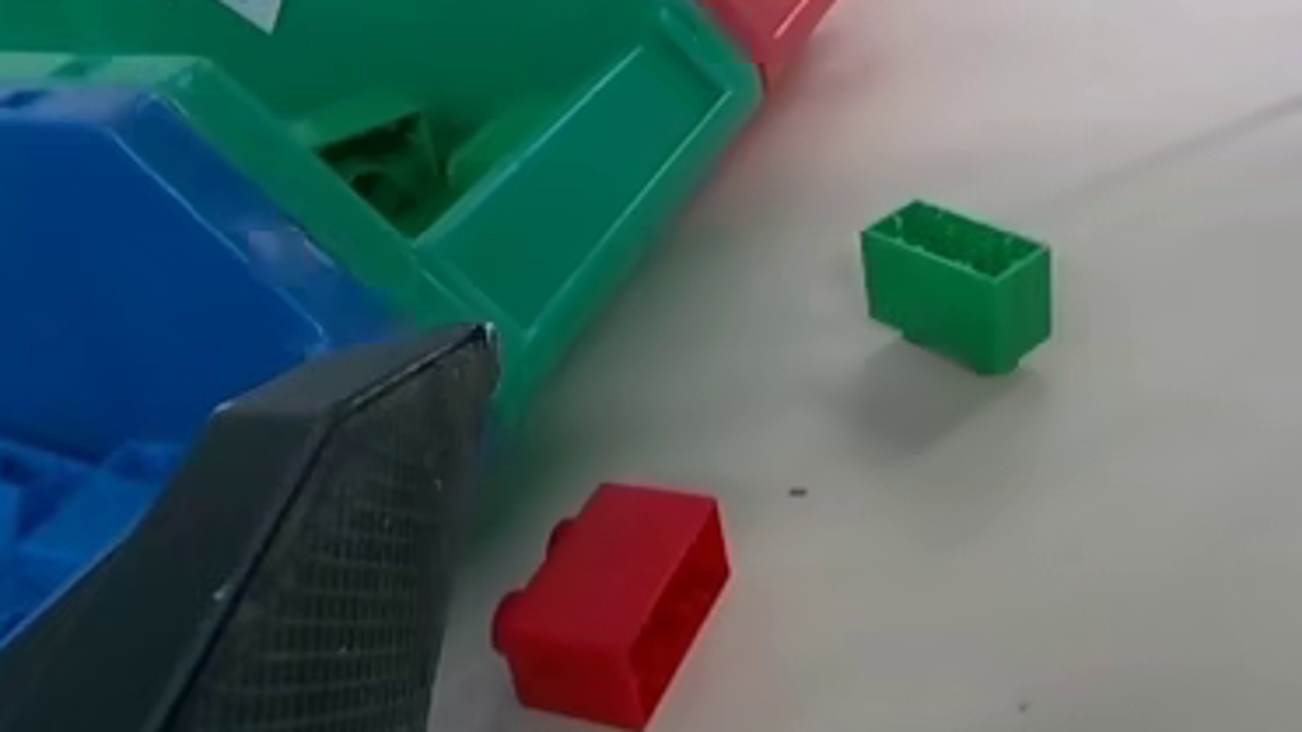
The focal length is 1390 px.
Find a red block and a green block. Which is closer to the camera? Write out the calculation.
Red block: pixel (596, 635), depth ≈ 18.5 cm
Green block: pixel (960, 285), depth ≈ 24.8 cm
Depths: 18.5 < 24.8
Closer to the camera: red block
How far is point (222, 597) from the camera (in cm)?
6.3
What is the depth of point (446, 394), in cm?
9.2
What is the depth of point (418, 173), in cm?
29.7
